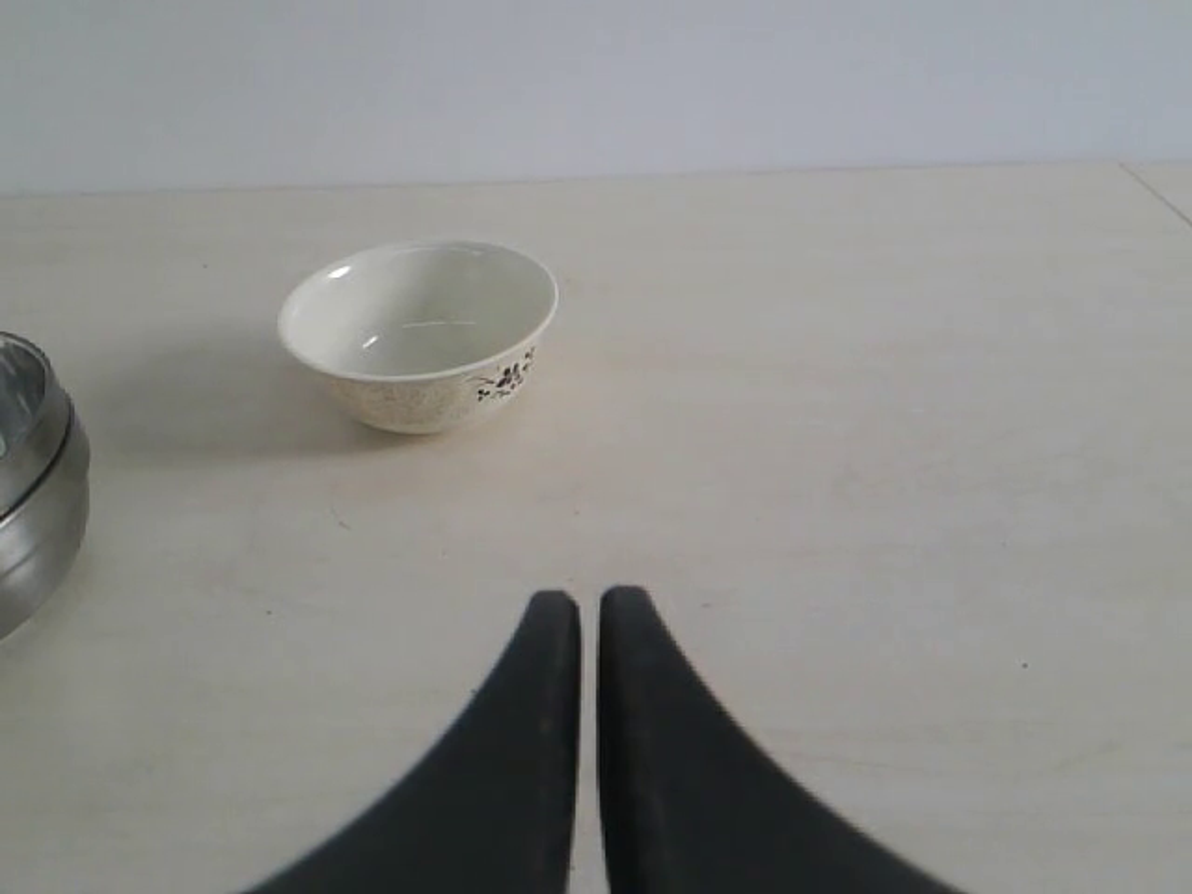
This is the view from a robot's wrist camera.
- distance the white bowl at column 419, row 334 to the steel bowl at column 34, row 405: 0.187 m
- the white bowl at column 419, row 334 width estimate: 0.110 m
